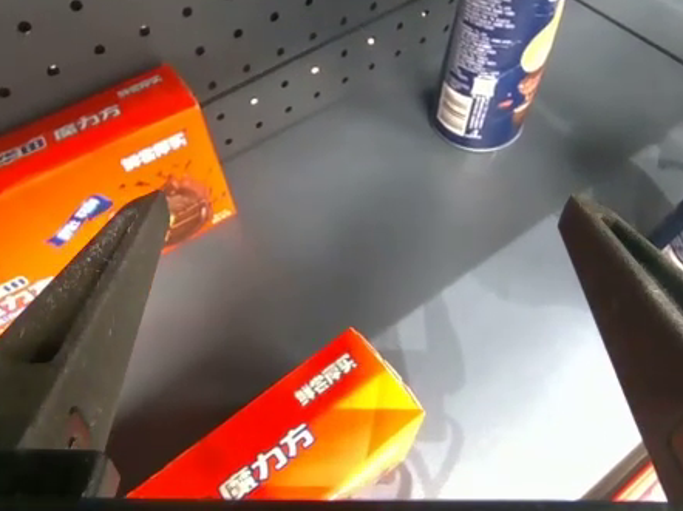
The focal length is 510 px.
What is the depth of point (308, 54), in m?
0.335
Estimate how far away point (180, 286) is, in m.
0.309
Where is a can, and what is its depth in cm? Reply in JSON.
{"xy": [507, 16], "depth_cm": 26.3}
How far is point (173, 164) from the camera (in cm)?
27.1
